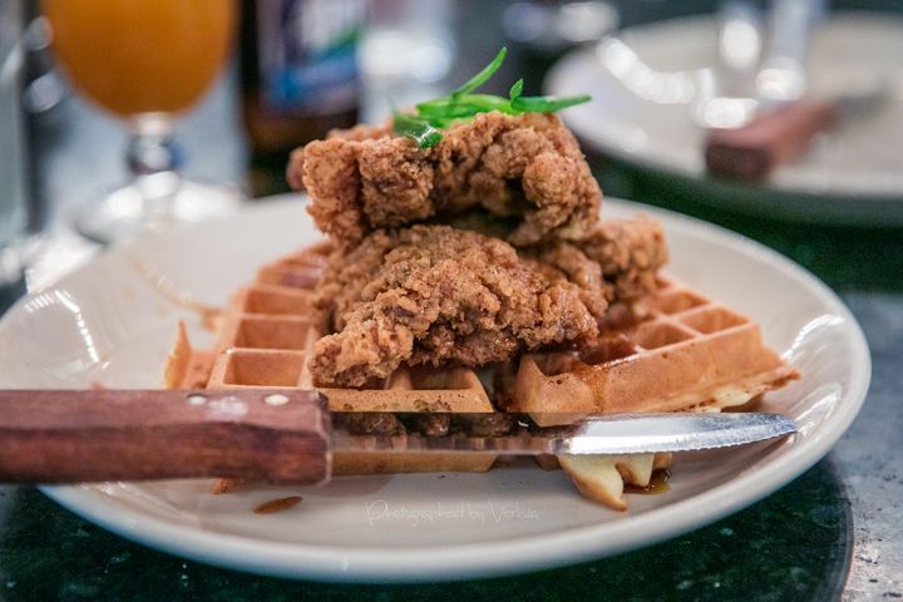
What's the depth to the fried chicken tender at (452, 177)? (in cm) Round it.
45 cm.
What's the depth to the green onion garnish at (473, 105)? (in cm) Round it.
46 cm.
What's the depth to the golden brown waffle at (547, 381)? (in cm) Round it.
43 cm.
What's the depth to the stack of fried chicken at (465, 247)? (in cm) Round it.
44 cm.
